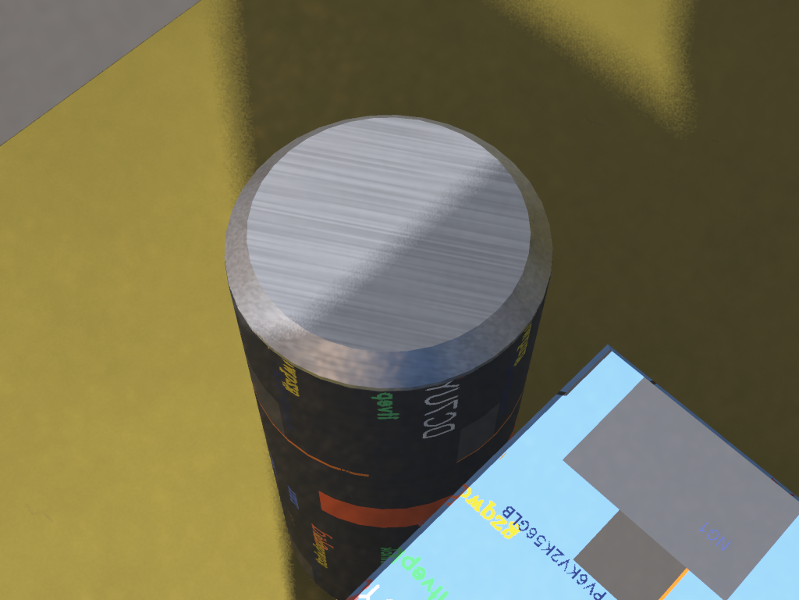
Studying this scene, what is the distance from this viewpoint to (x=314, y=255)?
0.557 feet

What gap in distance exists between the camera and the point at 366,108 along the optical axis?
36.0 centimetres

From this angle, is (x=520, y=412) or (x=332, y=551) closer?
(x=332, y=551)

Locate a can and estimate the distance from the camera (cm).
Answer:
[384, 326], 16.3 cm

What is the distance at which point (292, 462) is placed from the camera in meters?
0.20

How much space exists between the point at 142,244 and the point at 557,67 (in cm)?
15.1

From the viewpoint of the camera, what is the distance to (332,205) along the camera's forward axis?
175 mm

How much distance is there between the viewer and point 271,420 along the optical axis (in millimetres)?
197

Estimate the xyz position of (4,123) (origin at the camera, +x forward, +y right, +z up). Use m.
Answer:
(1.244, -0.452, 0.202)

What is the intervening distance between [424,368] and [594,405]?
0.04 metres

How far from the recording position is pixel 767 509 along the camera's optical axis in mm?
115

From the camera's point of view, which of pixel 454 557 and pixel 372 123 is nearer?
pixel 454 557

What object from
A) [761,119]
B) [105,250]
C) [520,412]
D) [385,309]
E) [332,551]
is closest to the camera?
[385,309]

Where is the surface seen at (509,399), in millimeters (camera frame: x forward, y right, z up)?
(190, 19, -17)

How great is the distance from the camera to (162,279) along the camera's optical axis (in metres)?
0.33

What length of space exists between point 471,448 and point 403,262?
42mm

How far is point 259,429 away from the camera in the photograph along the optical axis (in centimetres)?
30.0

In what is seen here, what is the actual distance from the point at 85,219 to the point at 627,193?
0.555 feet
